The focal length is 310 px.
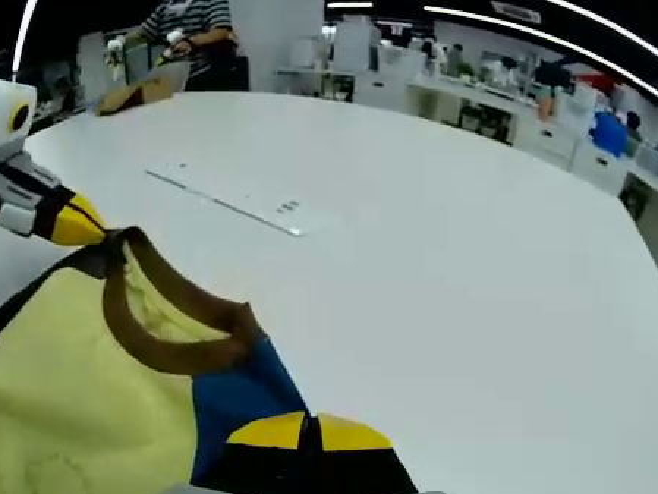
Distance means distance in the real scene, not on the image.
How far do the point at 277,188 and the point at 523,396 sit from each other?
0.982ft

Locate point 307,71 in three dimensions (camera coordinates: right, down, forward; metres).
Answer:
(-0.144, -1.383, 2.151)

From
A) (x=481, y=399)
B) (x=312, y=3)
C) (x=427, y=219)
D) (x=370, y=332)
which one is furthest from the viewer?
(x=312, y=3)

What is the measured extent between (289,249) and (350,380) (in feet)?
0.398

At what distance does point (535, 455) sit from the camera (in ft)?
0.372

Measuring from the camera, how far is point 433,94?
2247 millimetres

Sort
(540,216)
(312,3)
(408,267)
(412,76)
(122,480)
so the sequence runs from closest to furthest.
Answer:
(122,480), (408,267), (540,216), (412,76), (312,3)

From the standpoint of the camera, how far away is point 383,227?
281 mm

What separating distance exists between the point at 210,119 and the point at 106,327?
598 mm

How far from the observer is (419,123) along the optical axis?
0.660m

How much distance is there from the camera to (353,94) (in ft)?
6.583

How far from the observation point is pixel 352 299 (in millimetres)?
205

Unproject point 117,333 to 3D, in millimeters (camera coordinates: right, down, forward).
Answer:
(-129, 52, 153)

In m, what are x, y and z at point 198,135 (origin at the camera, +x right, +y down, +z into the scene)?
(-0.238, -0.212, 0.516)

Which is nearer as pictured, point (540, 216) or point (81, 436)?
point (81, 436)

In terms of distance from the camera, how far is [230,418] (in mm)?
122

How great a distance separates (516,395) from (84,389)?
0.815 ft

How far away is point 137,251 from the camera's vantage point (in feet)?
0.668

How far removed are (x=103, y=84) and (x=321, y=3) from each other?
3748 mm

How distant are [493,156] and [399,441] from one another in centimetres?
55.4

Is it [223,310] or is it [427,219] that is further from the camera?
[427,219]

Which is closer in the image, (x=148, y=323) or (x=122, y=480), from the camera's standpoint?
(x=122, y=480)

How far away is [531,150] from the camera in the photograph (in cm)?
154.9
